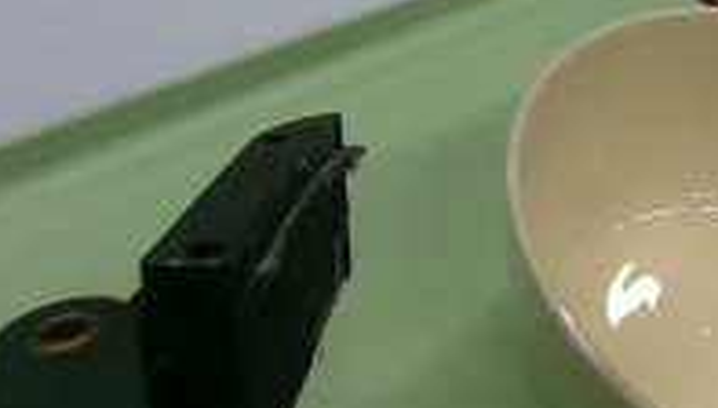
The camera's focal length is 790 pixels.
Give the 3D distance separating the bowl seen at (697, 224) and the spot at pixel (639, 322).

approx. 33 mm

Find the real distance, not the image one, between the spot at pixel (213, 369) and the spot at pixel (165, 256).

approx. 11 mm

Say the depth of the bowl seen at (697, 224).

approx. 203 mm

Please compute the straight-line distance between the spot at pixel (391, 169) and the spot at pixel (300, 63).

approx. 48 mm

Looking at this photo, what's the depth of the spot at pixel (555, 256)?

approx. 189 mm

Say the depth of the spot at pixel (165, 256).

approx. 73 mm

